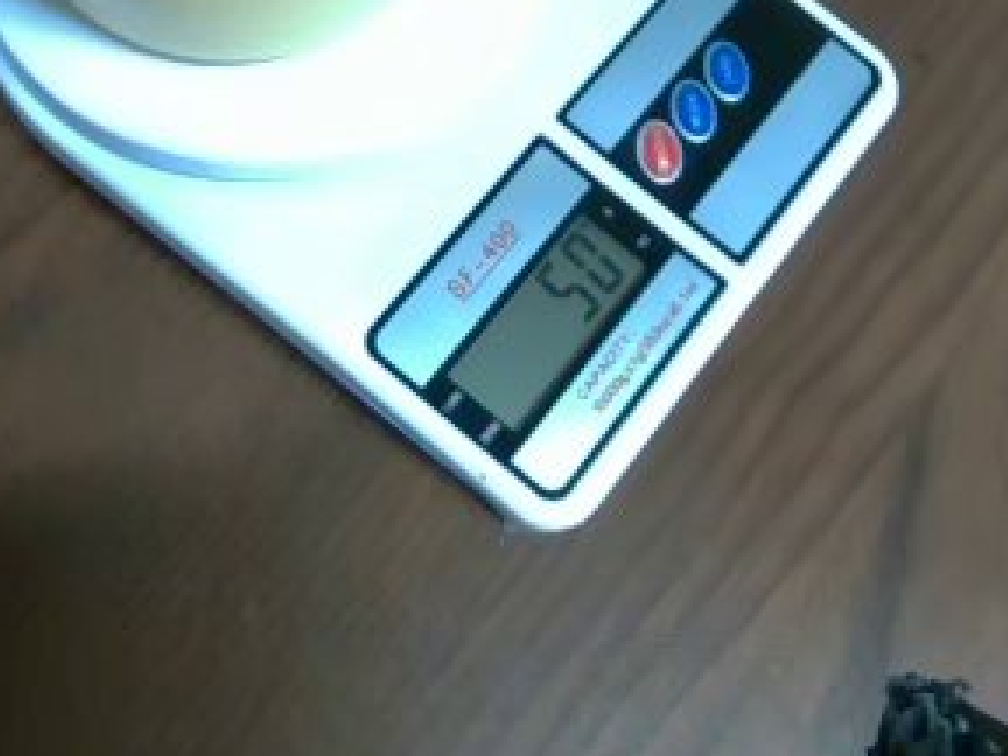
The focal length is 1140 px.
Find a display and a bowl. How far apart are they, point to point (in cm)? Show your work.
Display: pixel (582, 281), depth ~ 25.6 cm
Bowl: pixel (313, 1), depth ~ 22.1 cm
Offset in the image plane ~ 7.9 cm
Depth offset = 25.6 - 22.1 = 3.5 cm
Straight-line distance = sqrt(offset in the image plane**2 + depth offset**2) = sqrt(7.9**2 + 3.5**2) = 8.6 cm
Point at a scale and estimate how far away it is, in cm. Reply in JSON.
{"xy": [505, 190], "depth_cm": 26.0}
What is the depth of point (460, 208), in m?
0.26
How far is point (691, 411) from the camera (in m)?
0.26
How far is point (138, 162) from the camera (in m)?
0.26
